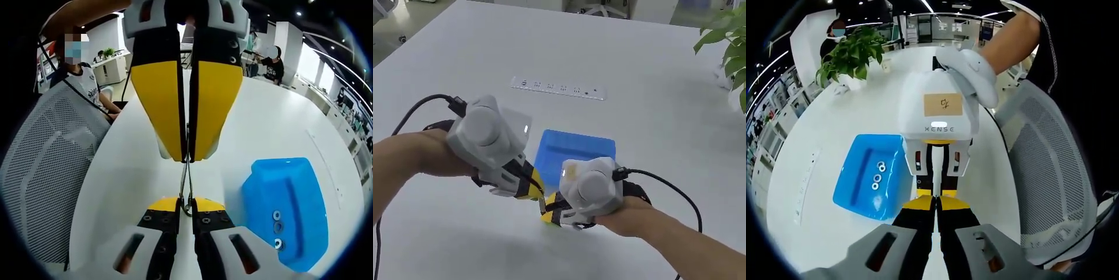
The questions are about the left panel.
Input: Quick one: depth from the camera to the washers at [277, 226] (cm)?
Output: 10.7cm.
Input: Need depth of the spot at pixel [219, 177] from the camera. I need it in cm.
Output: 16.9cm.
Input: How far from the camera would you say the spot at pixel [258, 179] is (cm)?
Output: 11.2cm.
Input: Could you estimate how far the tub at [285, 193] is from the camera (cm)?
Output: 14.0cm.
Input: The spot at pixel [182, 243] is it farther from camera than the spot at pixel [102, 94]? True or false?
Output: False.
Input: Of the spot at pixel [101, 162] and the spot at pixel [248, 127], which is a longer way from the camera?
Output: The spot at pixel [248, 127].
